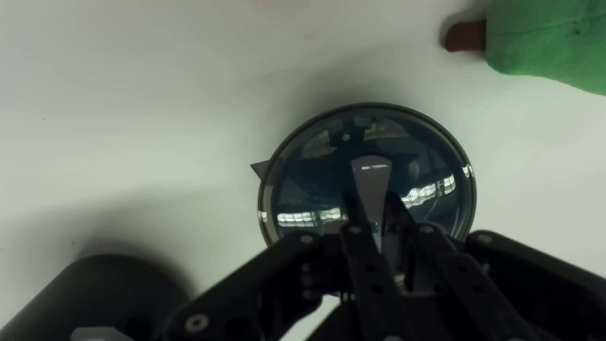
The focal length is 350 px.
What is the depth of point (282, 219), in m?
0.18
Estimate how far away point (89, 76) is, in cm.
19.8
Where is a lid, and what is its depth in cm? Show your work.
Location: (369, 136)
Edge pixels: (264, 174), (471, 169)
Size in pixels = sqrt((471 - 264)^2 + (174 - 169)^2) = 207 px
Physical size ≈ 10.6 cm
Depth = focal length * physical size / size in pixels = 350 * 10.6 / 207 = 17.9 cm
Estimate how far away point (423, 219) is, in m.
0.18
